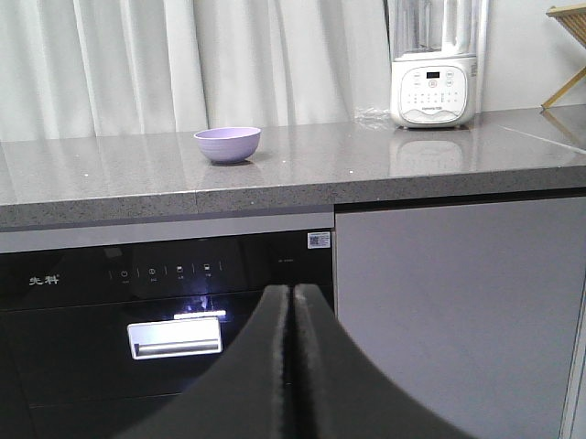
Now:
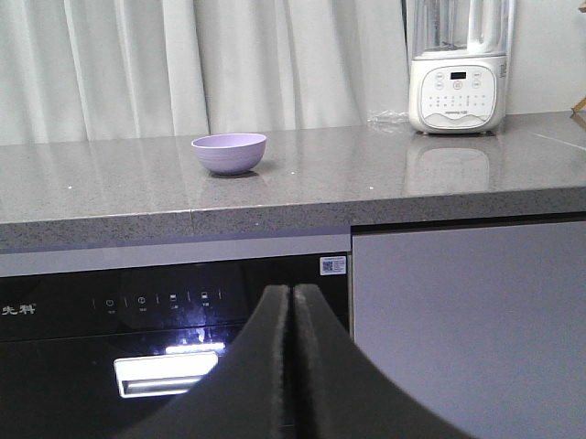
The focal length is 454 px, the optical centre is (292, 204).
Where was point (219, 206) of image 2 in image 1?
[219, 187]
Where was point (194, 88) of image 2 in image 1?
[194, 88]
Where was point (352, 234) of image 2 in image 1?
[336, 212]
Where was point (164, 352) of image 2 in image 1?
[172, 318]
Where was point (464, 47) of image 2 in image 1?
[439, 49]
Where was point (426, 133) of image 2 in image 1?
[406, 128]
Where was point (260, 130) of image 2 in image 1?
[255, 125]
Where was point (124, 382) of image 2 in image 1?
[135, 345]
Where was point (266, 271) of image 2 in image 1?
[261, 245]
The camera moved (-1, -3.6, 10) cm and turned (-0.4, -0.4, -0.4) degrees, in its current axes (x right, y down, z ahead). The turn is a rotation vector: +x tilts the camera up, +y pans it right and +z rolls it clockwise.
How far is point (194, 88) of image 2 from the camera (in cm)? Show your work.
Match in image 1: (194, 88)
Lens distortion: small
Corrected for the turn = (194, 88) rotated by (0.4, 0.4, 0.4) degrees = (198, 84)
Parallax in x = 198 - 194 = 4 px, too small to triangulate
Estimated depth ≈ 119.8 cm
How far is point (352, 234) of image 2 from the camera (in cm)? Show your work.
Match in image 1: (336, 212)
Lens distortion: small
Corrected for the turn = (336, 212) rotated by (0.4, 0.4, 0.4) degrees = (339, 209)
Parallax in y = 209 - 234 = -25 px
Pixels from centre = 209 - 204 = 5 px
Depth = (focal length × move down - pixels from centre × move ahead) / parallax = (454 × (-3.6) - 5 × 10) / (-25) = (-1634.4 - 50) / (-25) = -1684.4 / (-25) = 67.4 cm
